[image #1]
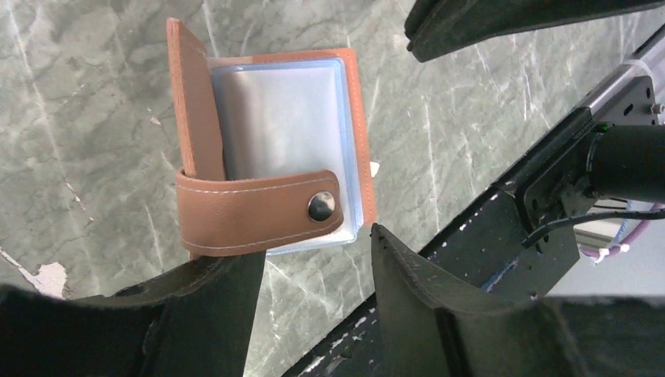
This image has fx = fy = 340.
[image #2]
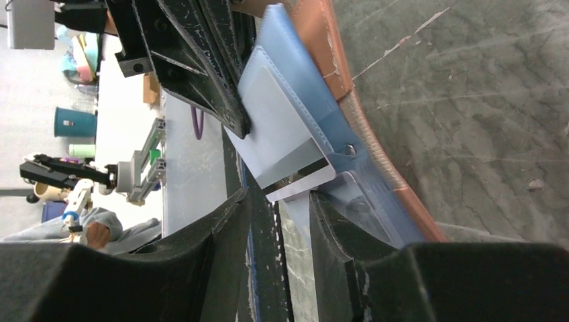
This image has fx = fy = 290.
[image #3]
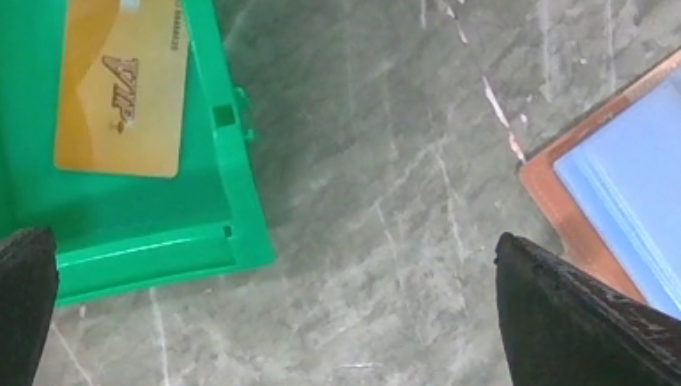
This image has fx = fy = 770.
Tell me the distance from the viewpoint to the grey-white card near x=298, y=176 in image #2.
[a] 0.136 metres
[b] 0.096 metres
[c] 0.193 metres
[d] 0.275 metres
a
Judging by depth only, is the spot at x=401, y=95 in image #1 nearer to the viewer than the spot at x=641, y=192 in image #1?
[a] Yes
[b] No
a
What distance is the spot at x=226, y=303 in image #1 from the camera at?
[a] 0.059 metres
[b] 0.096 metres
b
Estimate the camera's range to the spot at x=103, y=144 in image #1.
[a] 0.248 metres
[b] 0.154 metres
b
